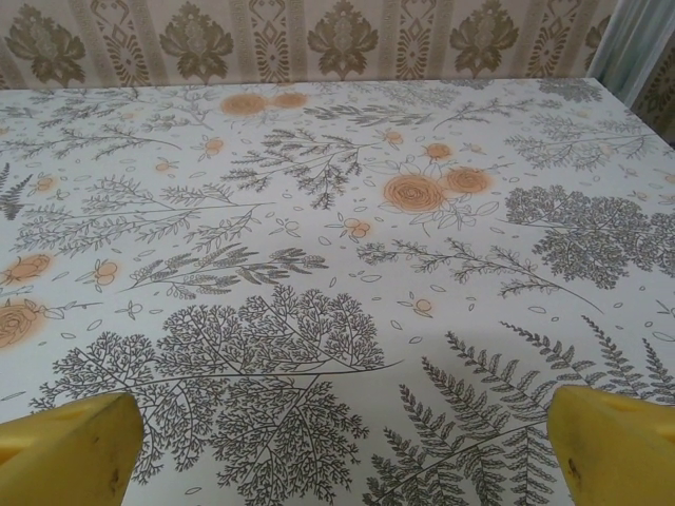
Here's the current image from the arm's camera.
Input: How far away from the viewer does the point at (314, 158) sit?
Output: 0.306 m.
Input: From the camera's point of view, which is nearer: the point at (246, 34) or the point at (35, 348)?
Output: The point at (35, 348).
Input: Taking 0.26 m as the threshold, is the point at (224, 21) beyond it from the camera?
Output: Yes.
Input: Tell me the distance from the viewpoint to the point at (389, 408).
Output: 0.178 m.
Input: Report the depth value at the point at (533, 401).
Output: 0.180 m.
Input: From the camera, how far is the point at (430, 358)?
Output: 0.194 m.
